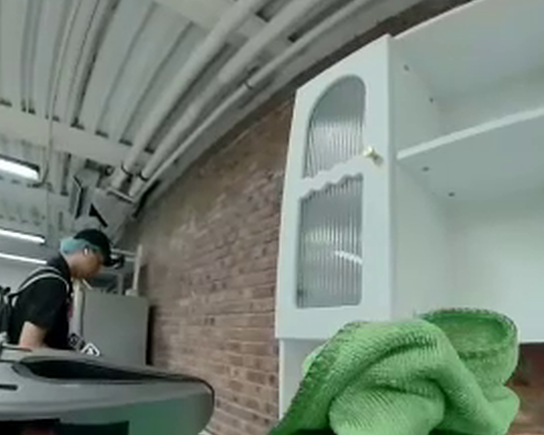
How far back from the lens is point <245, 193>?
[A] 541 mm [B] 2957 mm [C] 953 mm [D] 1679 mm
D
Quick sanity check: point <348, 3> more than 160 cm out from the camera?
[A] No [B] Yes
A
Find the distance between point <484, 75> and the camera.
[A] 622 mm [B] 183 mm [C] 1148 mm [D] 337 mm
A
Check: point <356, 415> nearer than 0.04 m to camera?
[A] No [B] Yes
A
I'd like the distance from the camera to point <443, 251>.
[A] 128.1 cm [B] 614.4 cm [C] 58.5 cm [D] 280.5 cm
C
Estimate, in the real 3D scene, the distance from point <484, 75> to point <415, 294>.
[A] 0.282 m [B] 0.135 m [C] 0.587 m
C
